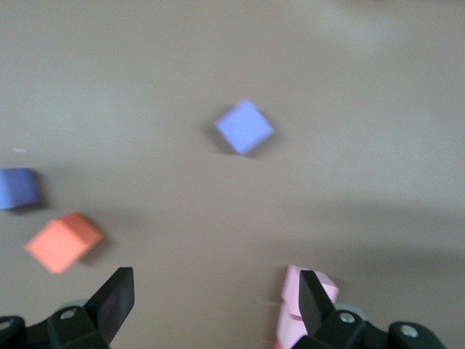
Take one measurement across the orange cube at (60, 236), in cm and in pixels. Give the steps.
Real size ≈ 7.0 cm
Edges: (48, 223), (80, 258)
Size in pixels = √((80 - 48)² + (258 - 223)²) = 47 px
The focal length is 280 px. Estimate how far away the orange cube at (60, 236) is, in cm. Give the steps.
Depth = focal length × real size / size in pixels = 280 × 7.0 / 47 = 41.7 cm
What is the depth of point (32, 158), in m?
0.467
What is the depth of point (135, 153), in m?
0.472
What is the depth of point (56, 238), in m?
0.419
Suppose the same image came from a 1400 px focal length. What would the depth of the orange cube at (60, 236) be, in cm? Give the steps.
Depth = focal length × real size / size in pixels = 1400 × 7.0 / 47 = 208.5 cm
